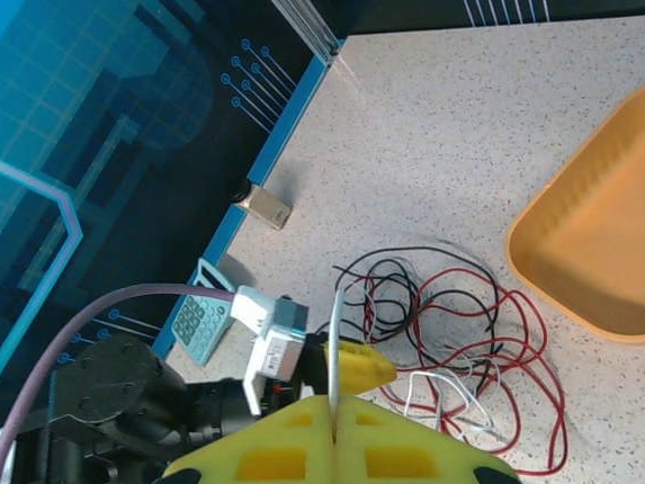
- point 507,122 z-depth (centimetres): 56.3
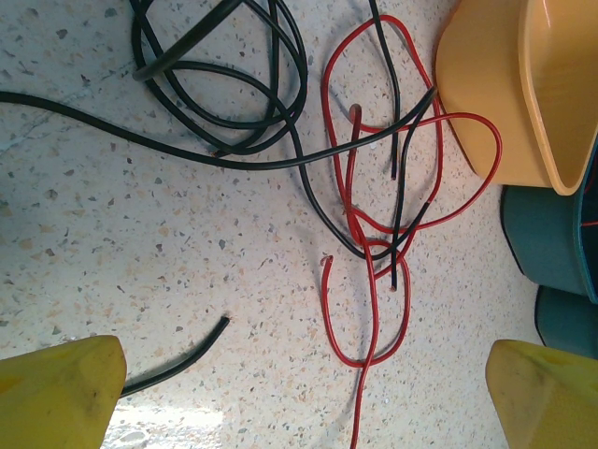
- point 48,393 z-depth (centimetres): 6.8
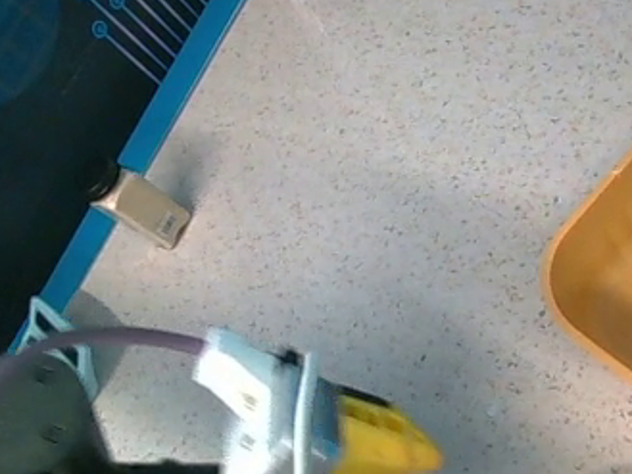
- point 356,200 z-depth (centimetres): 61.7
